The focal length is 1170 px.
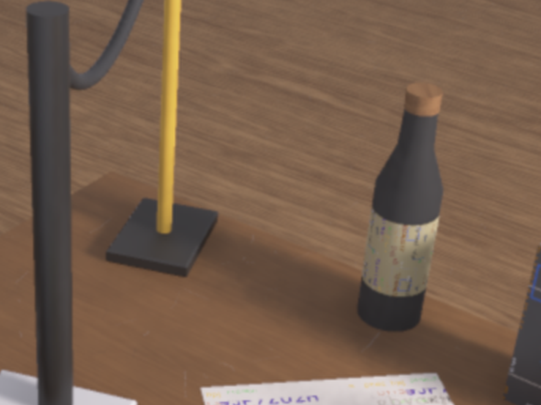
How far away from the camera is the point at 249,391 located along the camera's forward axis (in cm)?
100.5

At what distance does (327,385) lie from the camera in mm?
1021

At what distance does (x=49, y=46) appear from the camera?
774 mm

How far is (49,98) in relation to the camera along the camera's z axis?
793 millimetres

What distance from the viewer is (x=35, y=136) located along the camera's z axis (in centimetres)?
81.0

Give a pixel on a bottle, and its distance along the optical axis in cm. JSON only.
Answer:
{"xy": [404, 219], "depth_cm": 103.9}

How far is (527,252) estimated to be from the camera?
2.78 metres

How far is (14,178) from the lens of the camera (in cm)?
289.9
